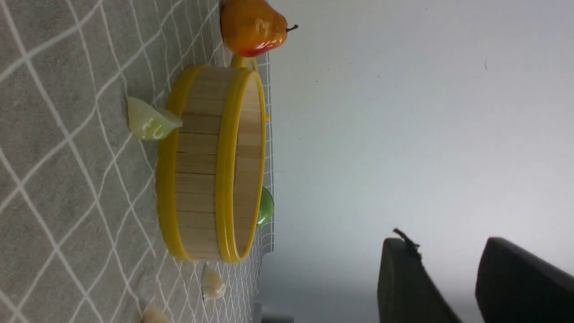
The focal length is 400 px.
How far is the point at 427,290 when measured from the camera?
9.0 centimetres

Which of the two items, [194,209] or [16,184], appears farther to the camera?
[194,209]

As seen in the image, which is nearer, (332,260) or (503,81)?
(503,81)

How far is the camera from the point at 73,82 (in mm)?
239

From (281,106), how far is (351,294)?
24.36 inches

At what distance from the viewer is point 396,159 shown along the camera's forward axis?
0.921 metres

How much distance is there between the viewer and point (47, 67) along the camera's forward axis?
21.7cm

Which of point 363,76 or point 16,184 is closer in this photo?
point 16,184

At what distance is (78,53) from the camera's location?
0.791 ft

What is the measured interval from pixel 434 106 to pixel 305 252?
511mm

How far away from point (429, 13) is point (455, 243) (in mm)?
591

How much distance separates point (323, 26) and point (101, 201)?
0.596 metres

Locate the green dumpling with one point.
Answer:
[150, 123]

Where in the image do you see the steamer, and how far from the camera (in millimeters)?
[210, 162], 368 millimeters

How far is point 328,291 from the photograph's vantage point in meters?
1.180

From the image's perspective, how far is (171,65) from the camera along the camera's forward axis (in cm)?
38.6

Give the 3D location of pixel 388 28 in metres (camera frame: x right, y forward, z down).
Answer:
(0.184, 0.761, -0.259)

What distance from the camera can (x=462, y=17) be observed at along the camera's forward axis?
2.435 ft

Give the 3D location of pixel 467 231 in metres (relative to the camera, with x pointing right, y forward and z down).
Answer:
(0.445, 1.019, 0.162)
